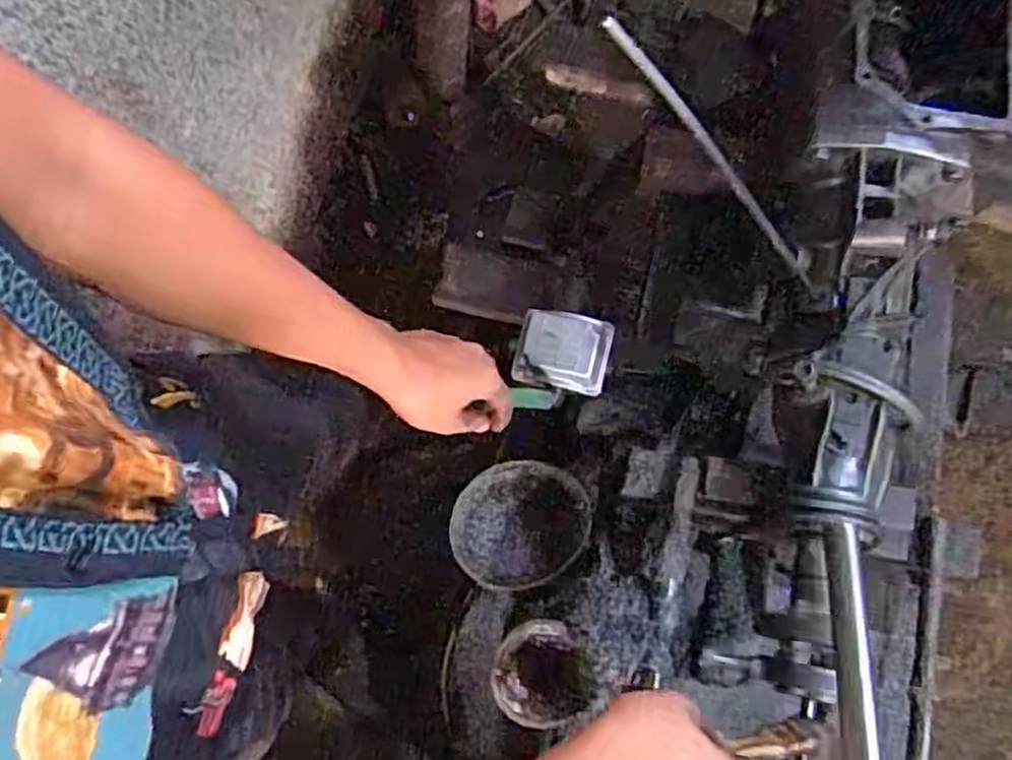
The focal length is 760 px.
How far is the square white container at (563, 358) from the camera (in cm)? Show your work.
Endpoints: (517, 340), (609, 360)
Actual size ≈ 8.8 cm
Size in the image = sqrt((609 - 517)^2 + (360 - 340)^2) = 94 px
Depth = focal length * actual size / size in the image = 760 * 8.8 / 94 = 71.1 cm
